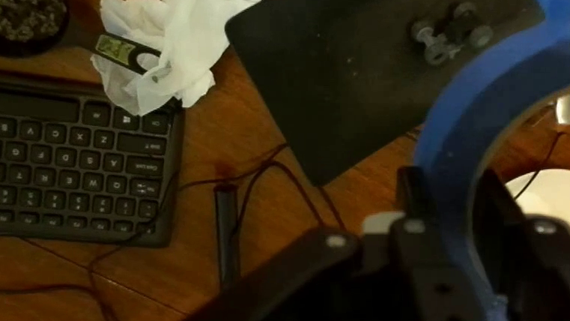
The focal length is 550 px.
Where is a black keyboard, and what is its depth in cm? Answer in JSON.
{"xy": [3, 154], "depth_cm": 45.8}
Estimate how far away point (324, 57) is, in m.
0.29
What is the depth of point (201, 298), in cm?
54.4
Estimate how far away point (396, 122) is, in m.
0.30
